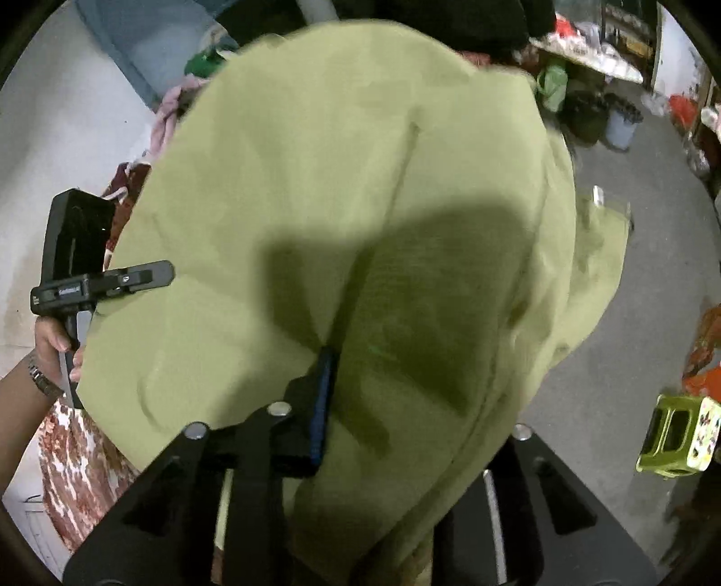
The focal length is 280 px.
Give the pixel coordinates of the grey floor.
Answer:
[609, 361]

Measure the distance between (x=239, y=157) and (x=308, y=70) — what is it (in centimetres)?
7.2

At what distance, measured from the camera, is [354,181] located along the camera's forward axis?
0.141 m

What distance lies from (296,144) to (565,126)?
1765mm

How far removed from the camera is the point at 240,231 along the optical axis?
0.143 metres

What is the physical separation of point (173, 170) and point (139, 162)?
0.873m

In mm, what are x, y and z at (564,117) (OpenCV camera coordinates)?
(1216, -1052, 1062)

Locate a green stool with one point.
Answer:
(676, 433)

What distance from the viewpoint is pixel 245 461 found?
0.199 feet

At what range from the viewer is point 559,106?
1.056 m

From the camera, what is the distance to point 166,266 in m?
0.141

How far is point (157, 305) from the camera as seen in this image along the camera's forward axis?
0.468 feet

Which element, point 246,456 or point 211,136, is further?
point 211,136

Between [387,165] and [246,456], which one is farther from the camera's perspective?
[387,165]

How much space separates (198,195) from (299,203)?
0.070 meters

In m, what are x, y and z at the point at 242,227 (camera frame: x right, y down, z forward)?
(-0.066, -0.037, 0.143)

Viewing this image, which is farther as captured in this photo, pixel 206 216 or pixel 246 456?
pixel 206 216

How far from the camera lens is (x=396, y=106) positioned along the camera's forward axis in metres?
0.134

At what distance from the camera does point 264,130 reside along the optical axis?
14.1 centimetres
